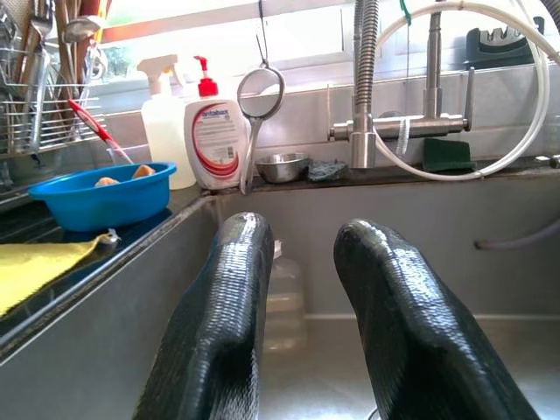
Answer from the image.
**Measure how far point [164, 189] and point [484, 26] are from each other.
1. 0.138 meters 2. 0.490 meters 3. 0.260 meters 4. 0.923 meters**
2. 0.490 meters

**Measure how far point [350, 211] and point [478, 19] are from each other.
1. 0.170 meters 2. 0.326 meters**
2. 0.326 meters

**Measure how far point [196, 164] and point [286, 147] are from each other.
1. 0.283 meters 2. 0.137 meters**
2. 0.137 meters

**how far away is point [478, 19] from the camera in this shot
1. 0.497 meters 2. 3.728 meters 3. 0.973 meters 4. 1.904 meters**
1. 0.497 meters

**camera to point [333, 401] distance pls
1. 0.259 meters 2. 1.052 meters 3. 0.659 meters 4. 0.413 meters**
4. 0.413 meters

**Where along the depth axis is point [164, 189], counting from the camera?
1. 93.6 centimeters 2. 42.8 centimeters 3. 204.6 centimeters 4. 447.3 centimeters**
2. 42.8 centimeters

